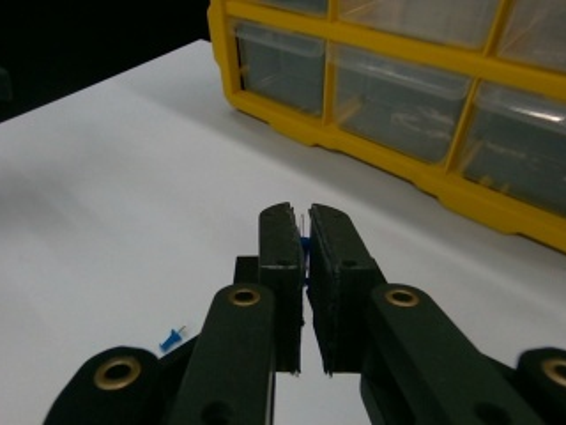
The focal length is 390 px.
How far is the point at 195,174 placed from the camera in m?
0.364

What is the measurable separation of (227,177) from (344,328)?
0.957 feet

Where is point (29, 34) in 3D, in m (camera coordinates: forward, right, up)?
(0.980, -0.671, 0.470)

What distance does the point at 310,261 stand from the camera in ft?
0.327

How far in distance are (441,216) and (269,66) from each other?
217 millimetres

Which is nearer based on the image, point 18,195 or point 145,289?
point 145,289

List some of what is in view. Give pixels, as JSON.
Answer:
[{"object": "blue pin", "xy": [305, 247]}]

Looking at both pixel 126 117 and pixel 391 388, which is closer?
pixel 391 388

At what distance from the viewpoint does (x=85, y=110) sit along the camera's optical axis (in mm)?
464

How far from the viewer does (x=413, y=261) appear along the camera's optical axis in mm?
283

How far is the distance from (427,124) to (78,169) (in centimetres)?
32.8

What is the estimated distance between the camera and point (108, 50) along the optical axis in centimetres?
117.1

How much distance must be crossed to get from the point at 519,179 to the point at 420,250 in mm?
85

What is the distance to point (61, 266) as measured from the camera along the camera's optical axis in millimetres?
288

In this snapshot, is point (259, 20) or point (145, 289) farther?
point (259, 20)

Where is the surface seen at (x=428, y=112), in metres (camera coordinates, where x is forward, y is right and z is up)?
(0.299, 0.112, 0.077)

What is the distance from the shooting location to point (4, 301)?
266 mm

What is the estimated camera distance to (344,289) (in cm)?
7.9
